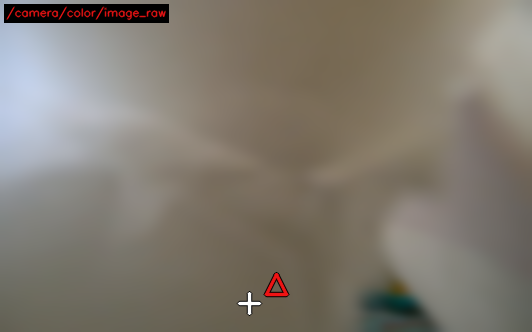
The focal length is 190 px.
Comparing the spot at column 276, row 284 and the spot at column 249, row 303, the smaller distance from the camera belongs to the spot at column 249, row 303.
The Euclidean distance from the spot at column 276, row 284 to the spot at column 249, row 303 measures 10 centimetres.
